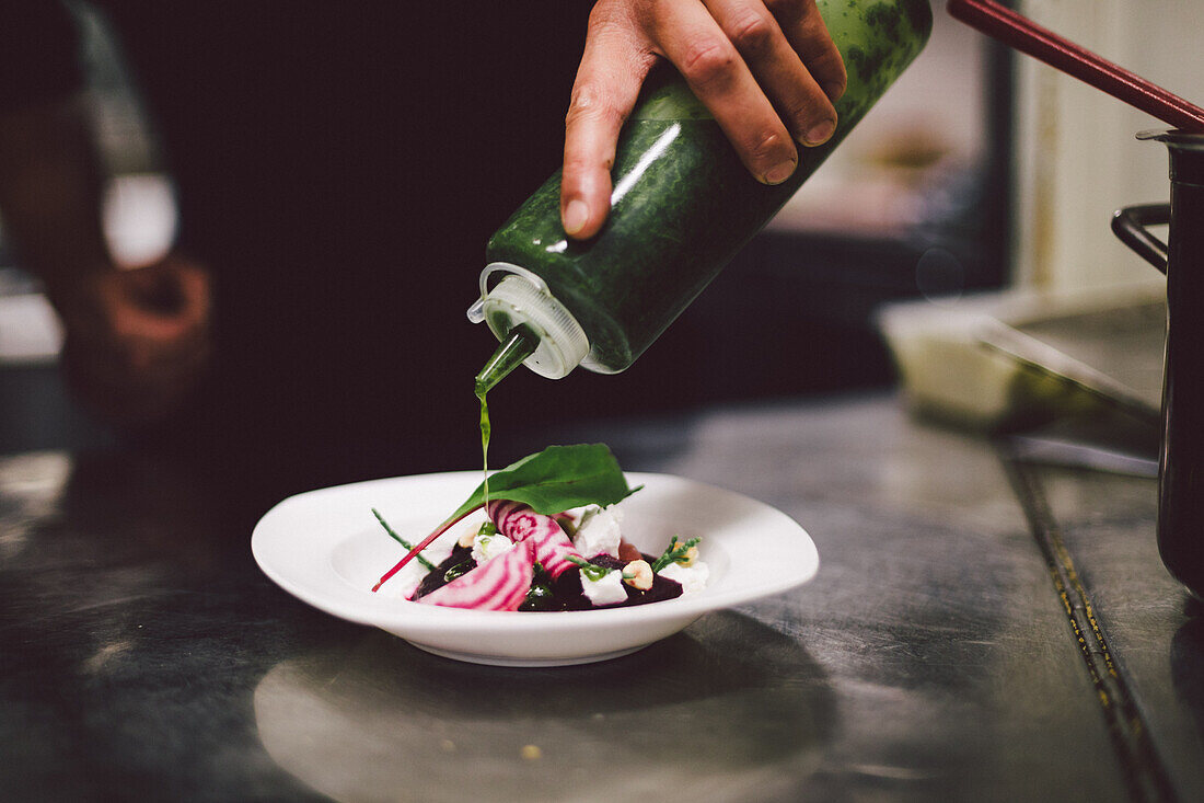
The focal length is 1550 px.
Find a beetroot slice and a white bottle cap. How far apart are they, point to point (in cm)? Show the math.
Beetroot slice: at (490, 583), depth ~ 58.2 cm
White bottle cap: at (533, 313), depth ~ 60.8 cm
Gap in the image plane ~ 10.4 cm
Depth gap = 60.8 - 58.2 = 2.6 cm
Straight-line distance = sqrt(gap in the image plane**2 + depth gap**2) = sqrt(10.4**2 + 2.6**2) = 10.7 cm
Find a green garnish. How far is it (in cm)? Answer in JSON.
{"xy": [543, 488], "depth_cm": 64.1}
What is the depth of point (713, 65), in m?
0.606
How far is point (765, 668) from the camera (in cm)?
61.0
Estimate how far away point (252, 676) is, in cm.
60.3
